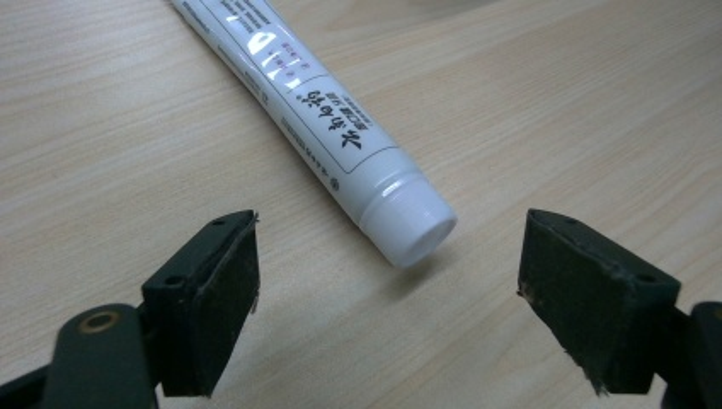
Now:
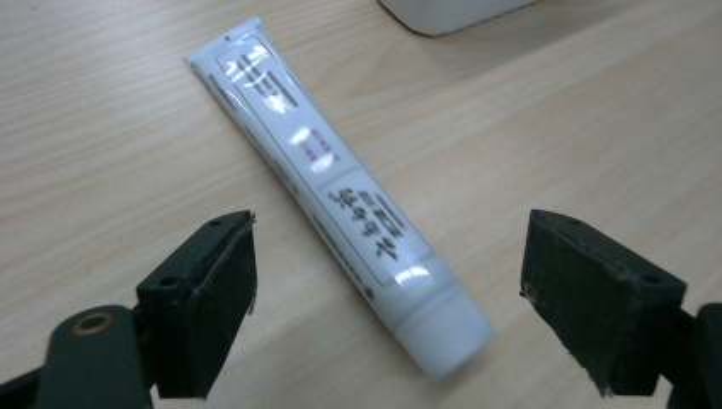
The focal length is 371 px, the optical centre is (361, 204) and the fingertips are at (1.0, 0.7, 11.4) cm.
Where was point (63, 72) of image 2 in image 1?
out of view
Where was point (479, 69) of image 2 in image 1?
[452, 10]
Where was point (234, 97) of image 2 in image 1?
[207, 19]
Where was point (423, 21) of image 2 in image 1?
out of view
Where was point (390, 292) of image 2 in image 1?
[354, 176]
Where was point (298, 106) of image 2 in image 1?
[270, 24]
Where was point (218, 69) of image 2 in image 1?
out of view
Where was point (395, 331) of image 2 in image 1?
[360, 221]
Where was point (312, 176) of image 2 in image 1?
[281, 81]
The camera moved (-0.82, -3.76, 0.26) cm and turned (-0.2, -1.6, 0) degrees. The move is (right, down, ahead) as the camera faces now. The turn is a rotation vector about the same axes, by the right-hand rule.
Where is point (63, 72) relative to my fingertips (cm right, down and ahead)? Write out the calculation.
In image 1: out of view, so can't triangulate
Estimated depth ≈ 19.2 cm
Right of the camera ≈ -15.6 cm
Down from the camera ≈ -6.9 cm
From the fingertips = (right, down, depth) − fingertips = (-15.6, -6.9, 19.2) − (1.0, 0.7, 11.4) = (-16.6, -7.6, 7.8) cm
Between the fingers? no
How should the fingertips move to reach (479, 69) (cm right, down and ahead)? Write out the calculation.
In image 1: (452, 10)
Lens distortion: small
Without the rotation = (452, 10) rotated by (0.2, 1.6, 0) degrees = (463, 7)
Shift in y = 7 − 69 = -62 px
Pixels from centre = 7 − 204 = -197 px
Depth = (focal length × move down − pixels from centre × move ahead) / shift = (371 × (-3.76) − (-197) × 0.26) / (-62) = (-1394.96 − (-51.22)) / (-62) = -1343.74 / (-62) = 21.7 cm
Right of the camera = (x − centre x) × depth / focal length = (479 − 361) × 21.7 / 371 = 6.9 cm
Down from the camera = (y − centre y) × depth / focal length = (69 − 204) × 21.7 / 371 = -7.9 cm
From the fingertips = (right, down, depth) − fingertips = (6.9, -7.9, 21.7) − (1.0, 0.7, 11.4) = (5.9, -8.6, 10.3) cm
Between the fingers? no
